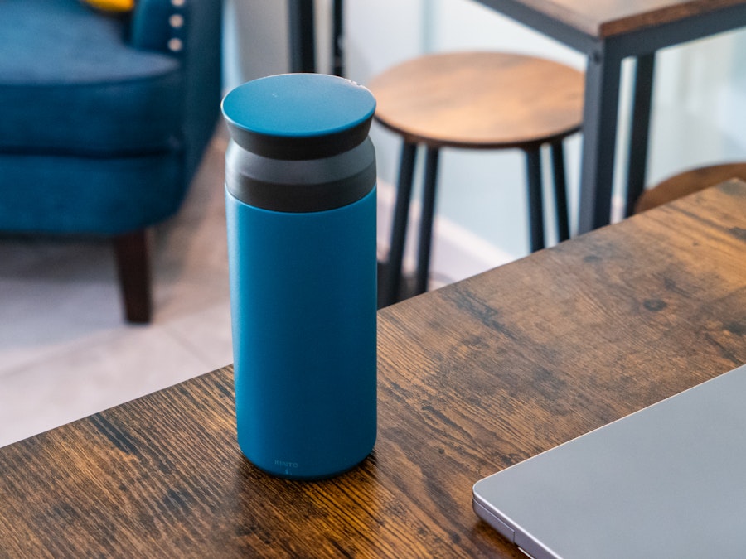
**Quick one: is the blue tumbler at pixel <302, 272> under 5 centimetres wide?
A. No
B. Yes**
A

